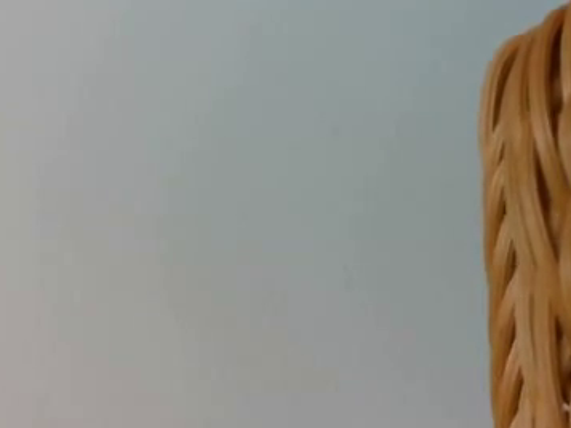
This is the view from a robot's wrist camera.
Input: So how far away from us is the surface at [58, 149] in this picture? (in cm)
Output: In this image, the depth of the surface at [58, 149] is roughly 37.2 centimeters.
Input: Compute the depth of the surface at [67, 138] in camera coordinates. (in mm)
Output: From the lens, the surface at [67, 138] is about 375 millimeters away.
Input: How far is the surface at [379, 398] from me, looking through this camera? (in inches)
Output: The depth of the surface at [379, 398] is 15.0 inches.
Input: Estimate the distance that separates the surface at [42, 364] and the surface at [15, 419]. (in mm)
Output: The segment joining the surface at [42, 364] and the surface at [15, 419] has a length of 20 millimeters.
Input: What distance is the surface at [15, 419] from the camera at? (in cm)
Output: In camera coordinates, the surface at [15, 419] has a depth of 33.6 centimeters.
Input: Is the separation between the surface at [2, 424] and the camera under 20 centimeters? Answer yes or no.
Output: No
